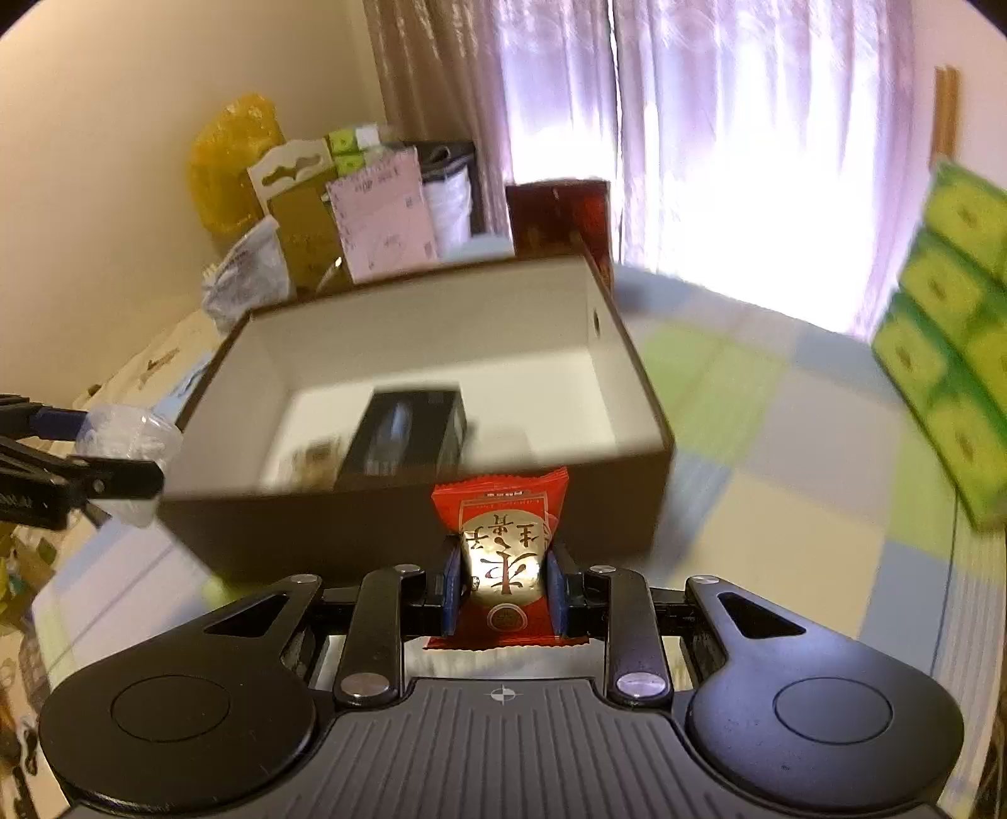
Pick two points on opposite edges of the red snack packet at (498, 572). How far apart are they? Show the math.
Physical size: about 4.6 cm
Opposite edges: (488, 476), (506, 645)
Size in pixels = sqrt((506 - 488)^2 + (645 - 476)^2) = 170 px
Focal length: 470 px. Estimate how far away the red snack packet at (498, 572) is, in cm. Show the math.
Distance = focal length * physical size / size in pixels = 470 * 4.6 / 170 = 12.7 cm
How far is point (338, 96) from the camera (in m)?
1.426
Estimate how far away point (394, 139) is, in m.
1.352
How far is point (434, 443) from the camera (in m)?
0.350
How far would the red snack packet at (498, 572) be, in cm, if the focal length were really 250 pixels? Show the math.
Distance = focal length * physical size / size in pixels = 250 * 4.6 / 170 = 6.8 cm
